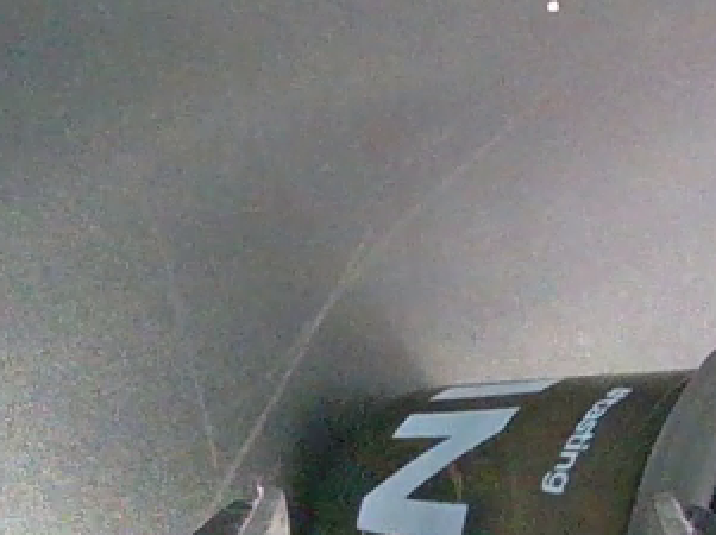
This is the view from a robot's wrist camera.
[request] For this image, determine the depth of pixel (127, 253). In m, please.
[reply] 0.182 m
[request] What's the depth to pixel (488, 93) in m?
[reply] 0.247 m
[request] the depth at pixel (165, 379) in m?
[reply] 0.187 m
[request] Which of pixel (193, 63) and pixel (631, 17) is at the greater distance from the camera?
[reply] pixel (631, 17)
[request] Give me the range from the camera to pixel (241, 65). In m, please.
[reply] 0.199 m
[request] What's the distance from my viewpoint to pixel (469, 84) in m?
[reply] 0.242 m
